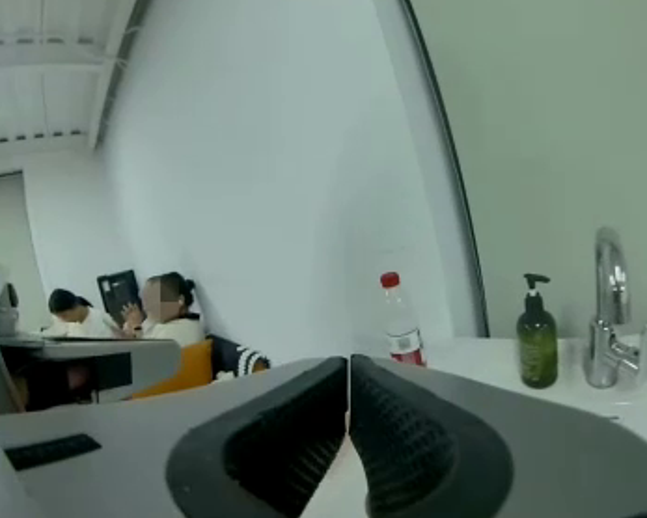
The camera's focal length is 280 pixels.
Q: quick q: pixel [92, 237] farther from cam than pixel [523, 207]? (Y/N)
A: Y
Q: How much distance lies between pixel [513, 116] and pixel [523, 207], point to point? A rough figure will do. Reply in plain English.
A: About 0.21m, straight-line.
Q: Tell me the distance between the camera and pixel [513, 116]. A rough figure will do. Reply in plain English.
A: The camera is 0.49m from pixel [513, 116].
Q: What is the direct line distance between pixel [470, 56] and pixel [347, 53]? A rough figure will do. Reply in plain English.
A: 0.29m
Q: Pixel [237, 0] closer than 2m to the lens? (Y/N)
A: Y
Q: I'm checking: pixel [148, 88] further than 1.2m from the camera? (Y/N)
A: Y
